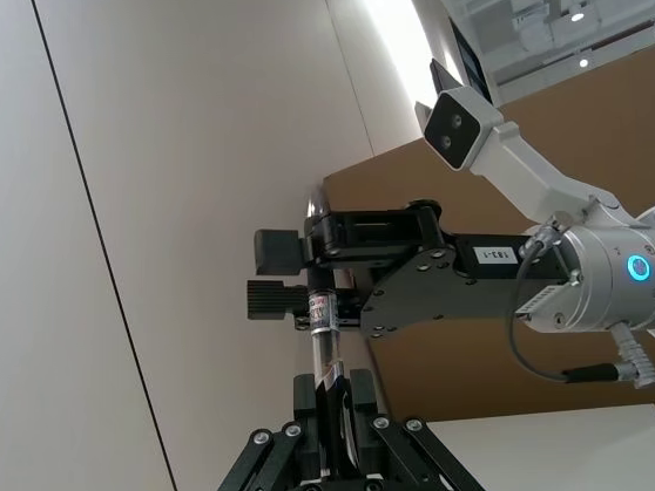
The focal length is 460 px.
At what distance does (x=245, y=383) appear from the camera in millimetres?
695

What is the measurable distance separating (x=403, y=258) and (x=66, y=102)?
0.516m

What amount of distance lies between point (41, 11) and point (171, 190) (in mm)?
268

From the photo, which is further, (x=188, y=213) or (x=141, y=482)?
(x=188, y=213)

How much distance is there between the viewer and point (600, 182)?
83.9 centimetres

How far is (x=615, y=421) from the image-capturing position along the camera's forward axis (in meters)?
0.847

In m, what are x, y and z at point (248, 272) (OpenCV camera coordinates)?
(-0.131, 0.044, 0.763)

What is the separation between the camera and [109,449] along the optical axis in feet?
1.608

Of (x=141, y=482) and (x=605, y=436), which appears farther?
(x=605, y=436)

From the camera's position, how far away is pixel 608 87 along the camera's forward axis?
81.8cm

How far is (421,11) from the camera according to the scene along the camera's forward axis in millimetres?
2736

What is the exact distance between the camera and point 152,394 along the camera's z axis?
1.811 ft

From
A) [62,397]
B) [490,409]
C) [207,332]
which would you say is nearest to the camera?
[62,397]

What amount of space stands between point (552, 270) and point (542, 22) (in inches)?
210.47

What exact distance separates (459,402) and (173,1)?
95.1 centimetres

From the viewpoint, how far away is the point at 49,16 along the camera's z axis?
54.5 cm

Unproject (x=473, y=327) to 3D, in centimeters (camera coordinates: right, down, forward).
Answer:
(30.0, 16.9, 96.5)

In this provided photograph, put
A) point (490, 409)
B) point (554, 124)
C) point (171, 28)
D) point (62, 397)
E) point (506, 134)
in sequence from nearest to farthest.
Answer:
point (506, 134) < point (62, 397) < point (171, 28) < point (554, 124) < point (490, 409)

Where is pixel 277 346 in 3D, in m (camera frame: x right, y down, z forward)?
(-0.085, 0.170, 0.784)

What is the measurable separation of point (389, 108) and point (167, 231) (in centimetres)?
126.6

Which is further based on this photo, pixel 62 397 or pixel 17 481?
pixel 62 397

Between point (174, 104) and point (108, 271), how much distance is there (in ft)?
0.978

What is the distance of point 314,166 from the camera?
1.060 meters
